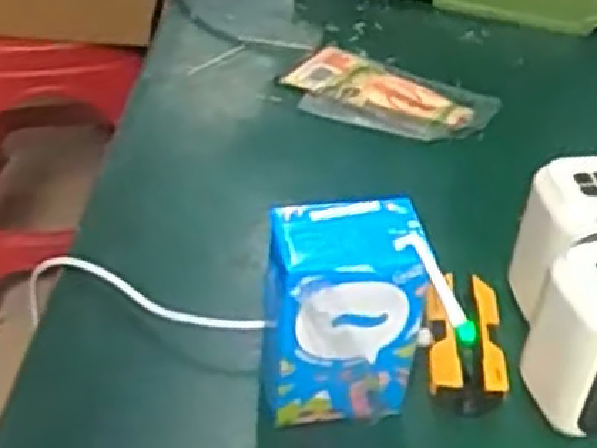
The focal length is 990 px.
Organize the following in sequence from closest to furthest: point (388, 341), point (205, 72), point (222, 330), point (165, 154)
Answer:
point (388, 341), point (222, 330), point (165, 154), point (205, 72)

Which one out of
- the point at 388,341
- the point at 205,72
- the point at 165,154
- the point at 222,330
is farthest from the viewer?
the point at 205,72

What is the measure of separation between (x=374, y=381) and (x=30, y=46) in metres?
1.038

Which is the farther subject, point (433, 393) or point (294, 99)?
point (294, 99)

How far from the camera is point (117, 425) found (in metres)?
0.480

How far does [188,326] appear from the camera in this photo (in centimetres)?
51.8

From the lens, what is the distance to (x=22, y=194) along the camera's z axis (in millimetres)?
1964

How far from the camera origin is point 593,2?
81.7 cm

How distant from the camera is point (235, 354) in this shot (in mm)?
505

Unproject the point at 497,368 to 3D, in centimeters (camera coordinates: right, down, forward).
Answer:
(10.1, 7.3, 50.3)

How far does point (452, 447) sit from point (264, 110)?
30.1 centimetres

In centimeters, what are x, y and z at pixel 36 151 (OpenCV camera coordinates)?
(-50.5, -13.9, 190.8)

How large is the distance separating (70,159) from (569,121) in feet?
4.454

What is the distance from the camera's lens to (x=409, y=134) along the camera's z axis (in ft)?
2.234

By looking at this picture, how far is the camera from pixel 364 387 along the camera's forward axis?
479 millimetres

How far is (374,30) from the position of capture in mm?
798

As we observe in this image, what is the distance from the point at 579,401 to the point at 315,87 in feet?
1.095

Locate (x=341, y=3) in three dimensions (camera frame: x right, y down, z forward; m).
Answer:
(0.036, -0.187, 0.834)

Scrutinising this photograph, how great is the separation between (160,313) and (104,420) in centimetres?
6.8

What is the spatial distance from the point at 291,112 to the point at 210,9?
0.557 ft

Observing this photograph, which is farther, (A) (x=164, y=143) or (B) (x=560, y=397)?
(A) (x=164, y=143)

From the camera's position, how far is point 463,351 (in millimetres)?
508

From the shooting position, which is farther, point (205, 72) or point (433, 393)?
point (205, 72)
